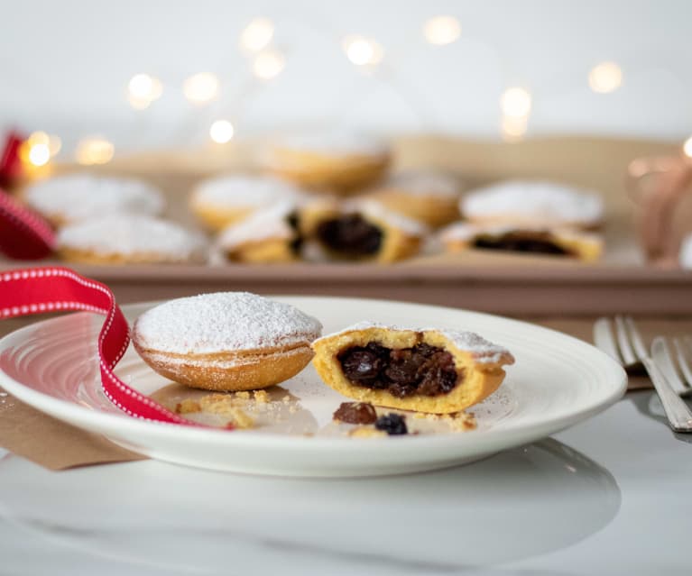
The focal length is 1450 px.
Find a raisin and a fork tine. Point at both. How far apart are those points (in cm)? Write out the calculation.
Raisin: at (355, 413), depth ≈ 48.0 cm
Fork tine: at (624, 342), depth ≈ 60.5 cm
Offset across the image ≈ 11.4 cm
Depth offset = 60.5 − 48.0 = 12.5 cm
Distance = √(offset across the image² + depth offset²) = √(11.4² + 12.5²) = 16.9 cm
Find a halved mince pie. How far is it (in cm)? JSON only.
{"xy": [411, 366], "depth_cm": 49.9}
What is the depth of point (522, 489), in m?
0.450
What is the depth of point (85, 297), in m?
0.537
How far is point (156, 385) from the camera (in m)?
0.525
